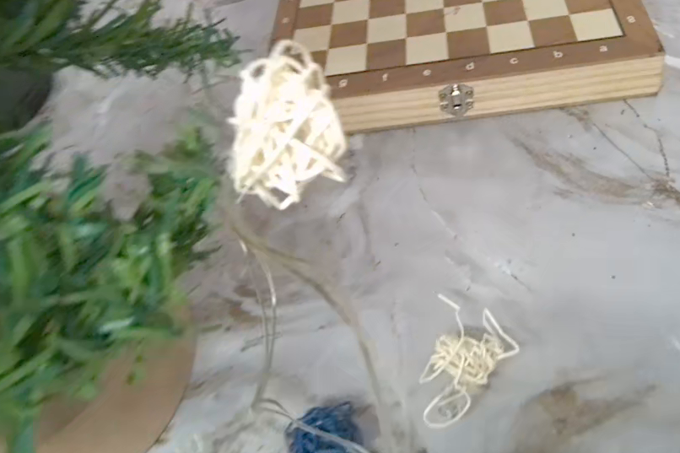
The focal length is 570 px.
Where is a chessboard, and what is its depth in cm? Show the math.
Pixel: (527, 31)
Edges: (316, 62), (646, 15)
Span in pixels = √((646 − 316)² + (62 − 15)²) = 333 px
Real span ≈ 20.3 cm
Depth = focal length × real span ÷ span in pixels = 570 × 20.3 ÷ 333 = 34.7 cm
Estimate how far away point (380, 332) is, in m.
0.27
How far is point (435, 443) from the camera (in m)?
0.23
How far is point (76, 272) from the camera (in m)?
0.14
